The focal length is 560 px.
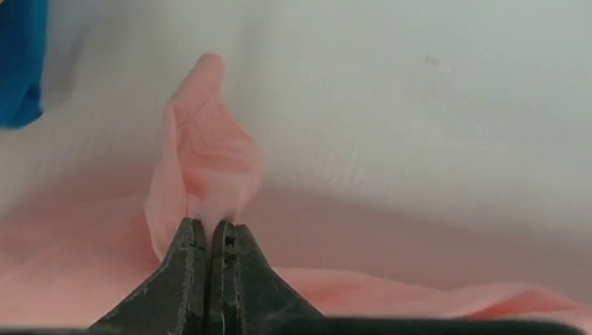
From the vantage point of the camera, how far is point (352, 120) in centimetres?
25.3

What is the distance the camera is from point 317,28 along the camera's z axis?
0.240 m

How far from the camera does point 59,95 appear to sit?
0.218m

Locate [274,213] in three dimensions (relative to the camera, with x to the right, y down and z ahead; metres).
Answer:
(-0.010, 0.020, 0.252)

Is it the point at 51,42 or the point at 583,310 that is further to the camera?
the point at 583,310

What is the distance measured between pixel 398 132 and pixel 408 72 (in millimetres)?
27

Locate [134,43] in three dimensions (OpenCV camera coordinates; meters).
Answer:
(-0.065, -0.050, 0.222)

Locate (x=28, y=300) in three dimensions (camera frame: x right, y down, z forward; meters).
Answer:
(-0.108, 0.054, 0.215)

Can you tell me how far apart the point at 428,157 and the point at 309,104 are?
2.43 inches

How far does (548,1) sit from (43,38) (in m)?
0.218

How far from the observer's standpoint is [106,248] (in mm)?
217

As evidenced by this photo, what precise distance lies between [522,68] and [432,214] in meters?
0.078

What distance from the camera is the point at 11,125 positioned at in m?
0.187

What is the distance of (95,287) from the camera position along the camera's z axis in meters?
0.215

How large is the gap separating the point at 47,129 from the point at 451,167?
18.0 centimetres

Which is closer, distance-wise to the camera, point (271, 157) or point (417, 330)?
point (417, 330)

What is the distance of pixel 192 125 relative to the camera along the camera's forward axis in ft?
0.627

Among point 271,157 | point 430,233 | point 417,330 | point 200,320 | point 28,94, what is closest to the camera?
point 417,330

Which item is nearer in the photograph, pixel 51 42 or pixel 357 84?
pixel 51 42

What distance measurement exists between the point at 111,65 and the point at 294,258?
11.7 cm

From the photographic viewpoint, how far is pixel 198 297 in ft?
0.297

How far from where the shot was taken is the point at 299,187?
0.827 ft

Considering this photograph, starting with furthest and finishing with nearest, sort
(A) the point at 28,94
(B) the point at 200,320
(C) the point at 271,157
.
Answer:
(C) the point at 271,157
(A) the point at 28,94
(B) the point at 200,320
